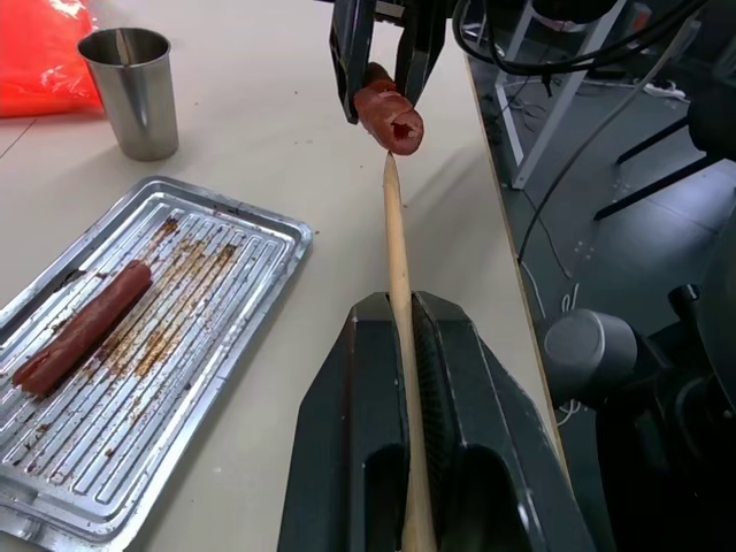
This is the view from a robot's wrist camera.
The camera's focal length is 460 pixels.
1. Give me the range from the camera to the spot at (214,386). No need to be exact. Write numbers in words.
twenty-four centimetres
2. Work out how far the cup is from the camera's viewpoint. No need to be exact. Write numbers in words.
thirty-three centimetres
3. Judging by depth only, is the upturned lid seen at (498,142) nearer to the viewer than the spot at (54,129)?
not found
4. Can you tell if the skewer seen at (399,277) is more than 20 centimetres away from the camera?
no
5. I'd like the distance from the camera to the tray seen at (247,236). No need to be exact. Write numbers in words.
thirty-three centimetres
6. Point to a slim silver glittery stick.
can't see any slim silver glittery stick
